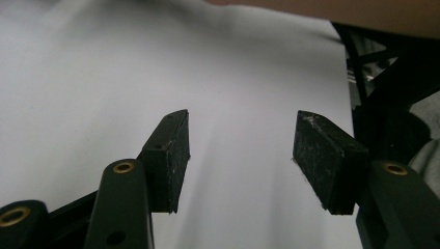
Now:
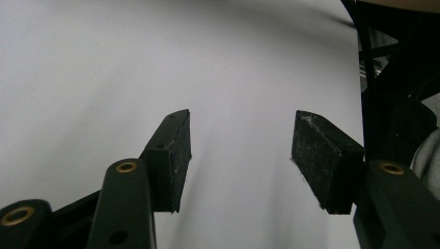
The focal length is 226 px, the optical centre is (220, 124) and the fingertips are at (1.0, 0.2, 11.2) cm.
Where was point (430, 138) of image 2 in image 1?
[423, 149]
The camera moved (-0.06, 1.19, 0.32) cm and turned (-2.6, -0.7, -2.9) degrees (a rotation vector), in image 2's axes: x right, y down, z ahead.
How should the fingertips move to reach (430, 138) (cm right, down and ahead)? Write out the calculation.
Same point in image 1: (423, 149)
Lens distortion: small
With the camera's turn undone = (423, 149) rotated by (2.6, 0.7, 2.9) degrees = (426, 149)
Parallax in y = 149 − 138 = 11 px
Pixels from centre = 149 − 124 = 25 px
Depth = (focal length × move down − pixels from centre × move ahead) / parallax = (226 × 1.19 − 25 × 0.32) / 11 = (268.94 − 8) / 11 = 260.94 / 11 = 23.7 cm
Right of the camera ≈ 22.3 cm
Down from the camera ≈ 1.5 cm
From the fingertips = (right, down, depth) − fingertips = (22.3, 1.5, 23.7) − (1.0, 0.2, 11.2) = (21.3, 1.3, 12.5) cm
Would closing now pinch that exact spot? no
